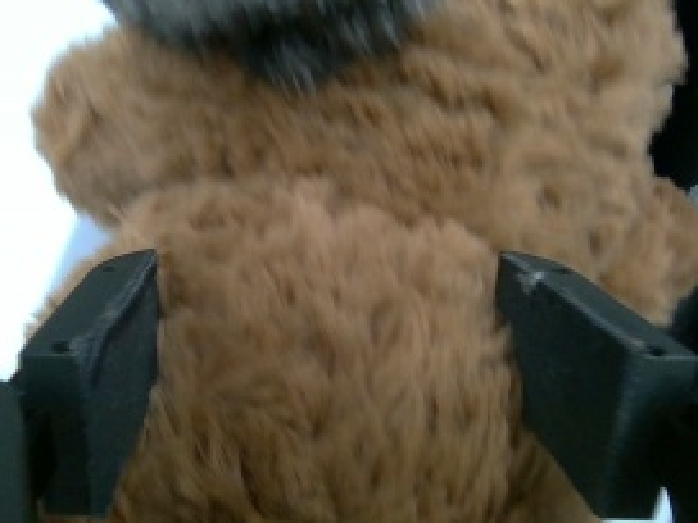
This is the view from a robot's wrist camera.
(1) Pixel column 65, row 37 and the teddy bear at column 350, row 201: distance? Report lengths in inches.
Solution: Approx. 10.3 inches.
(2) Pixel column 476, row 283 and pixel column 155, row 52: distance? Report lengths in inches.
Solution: Approx. 3.7 inches.
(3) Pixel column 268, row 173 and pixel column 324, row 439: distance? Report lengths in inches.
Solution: Approx. 2.3 inches.
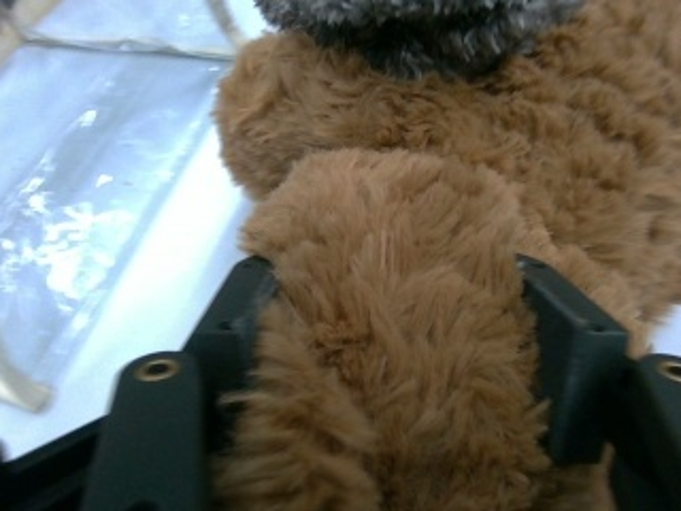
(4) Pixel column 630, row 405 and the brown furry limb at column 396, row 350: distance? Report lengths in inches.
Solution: Approx. 1.4 inches.
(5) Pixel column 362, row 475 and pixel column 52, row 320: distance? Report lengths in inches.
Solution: Approx. 8.9 inches.
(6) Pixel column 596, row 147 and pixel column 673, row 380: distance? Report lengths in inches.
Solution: Approx. 3.7 inches.
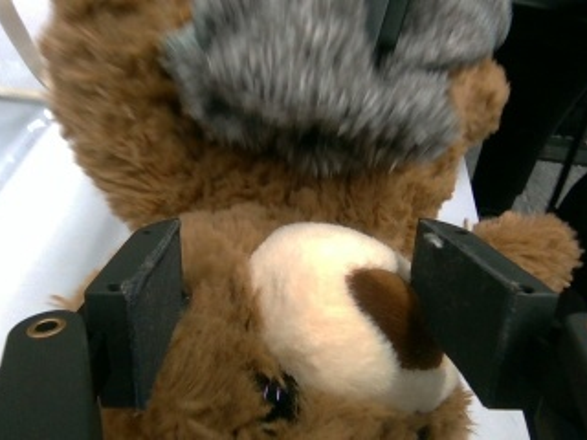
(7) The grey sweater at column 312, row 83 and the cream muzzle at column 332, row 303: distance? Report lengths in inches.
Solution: Approx. 2.5 inches.
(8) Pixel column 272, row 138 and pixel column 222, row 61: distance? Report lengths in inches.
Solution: Approx. 1.2 inches.
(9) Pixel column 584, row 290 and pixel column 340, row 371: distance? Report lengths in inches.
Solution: Approx. 11.0 inches.
